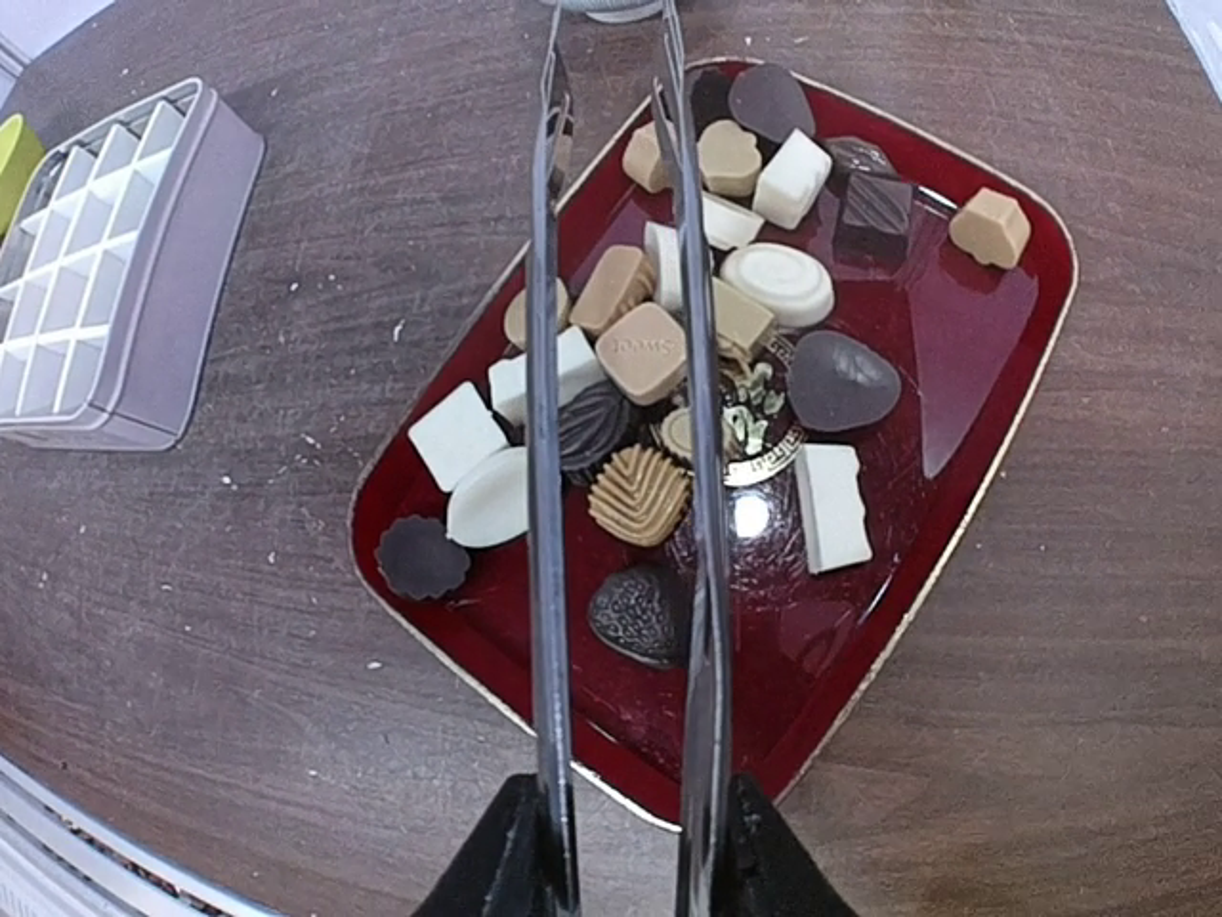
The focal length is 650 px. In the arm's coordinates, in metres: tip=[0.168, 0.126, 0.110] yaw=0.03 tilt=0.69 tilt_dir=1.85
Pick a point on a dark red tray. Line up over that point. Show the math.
Dark red tray: pixel (965, 329)
Going straight down, the gripper lands at: (697, 708)
Gap right in the image ≈ 0.099 m
Gap up in the image ≈ 0.117 m
Image right, in the arm's axes = (cos(yaw), sin(yaw)) = (cos(0.03), sin(0.03)) = (1.000, 0.030)
Image up, in the arm's axes = (-sin(yaw), cos(yaw)) = (-0.030, 1.000)
Move = gap right × image right + gap up × image up = 0.099 × (1.000, 0.030) + 0.117 × (-0.030, 1.000) = (0.095, 0.120) m
Goal = tip + move = (0.168, 0.126) + (0.095, 0.120) = (0.263, 0.246) m
Distance to move = √(0.095² + 0.120²) = 0.153 m
Lined up before moving (within 0.02 m)? 0.153 ≥ 0.02, so no
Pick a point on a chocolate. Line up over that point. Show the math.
Chocolate: pixel (842, 386)
Going straight down, the gripper lands at: (697, 708)
Gap right in the image ≈ 0.049 m
Gap up in the image ≈ 0.093 m
Image right, in the arm's axes = (cos(yaw), sin(yaw)) = (cos(0.03), sin(0.03)) = (1.000, 0.030)
Image up, in the arm's axes = (-sin(yaw), cos(yaw)) = (-0.030, 1.000)
Move = gap right × image right + gap up × image up = 0.049 × (1.000, 0.030) + 0.093 × (-0.030, 1.000) = (0.046, 0.094) m
Goal = tip + move = (0.168, 0.126) + (0.046, 0.094) = (0.214, 0.220) m
Distance to move = √(0.046² + 0.094²) = 0.105 m
Lined up before moving (within 0.02 m)? 0.105 ≥ 0.02, so no
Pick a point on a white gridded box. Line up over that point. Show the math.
White gridded box: pixel (117, 249)
Going straight down, the gripper lands at: (697, 708)
Gap right in the image ≈ -0.252 m
Gap up in the image ≈ 0.186 m
Image right, in the arm's axes = (cos(yaw), sin(yaw)) = (cos(0.03), sin(0.03)) = (1.000, 0.030)
Image up, in the arm's axes = (-sin(yaw), cos(yaw)) = (-0.030, 1.000)
Move = gap right × image right + gap up × image up = -0.252 × (1.000, 0.030) + 0.186 × (-0.030, 1.000) = (-0.258, 0.178) m
Goal = tip + move = (0.168, 0.126) + (-0.258, 0.178) = (-0.090, 0.304) m
Distance to move = √((-0.258)² + 0.178²) = 0.313 m
Lined up before moving (within 0.02 m)? 0.313 ≥ 0.02, so no
